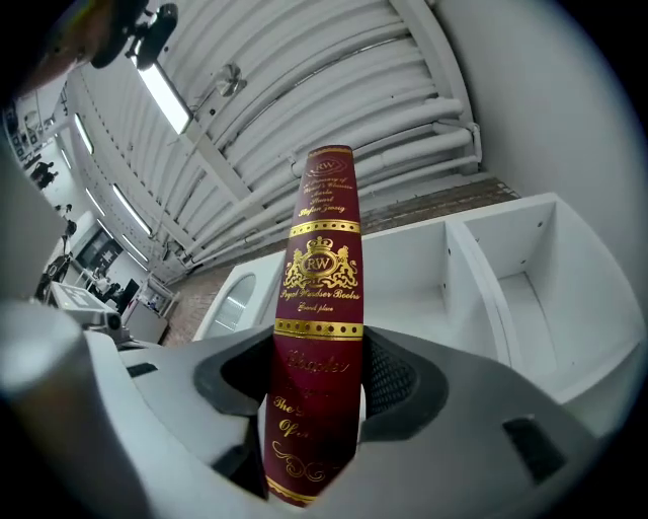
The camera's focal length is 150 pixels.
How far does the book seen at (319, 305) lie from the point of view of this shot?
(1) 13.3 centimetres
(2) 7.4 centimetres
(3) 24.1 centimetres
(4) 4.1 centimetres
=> 2
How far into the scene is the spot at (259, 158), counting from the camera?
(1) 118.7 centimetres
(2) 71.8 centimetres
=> 1
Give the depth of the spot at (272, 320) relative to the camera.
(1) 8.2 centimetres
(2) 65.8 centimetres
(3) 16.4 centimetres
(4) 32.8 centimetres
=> 4
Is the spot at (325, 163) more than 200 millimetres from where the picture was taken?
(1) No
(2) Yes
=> 1
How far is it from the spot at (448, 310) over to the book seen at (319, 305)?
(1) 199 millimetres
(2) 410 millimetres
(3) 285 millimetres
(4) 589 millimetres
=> 2
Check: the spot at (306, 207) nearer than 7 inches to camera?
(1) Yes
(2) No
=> 1
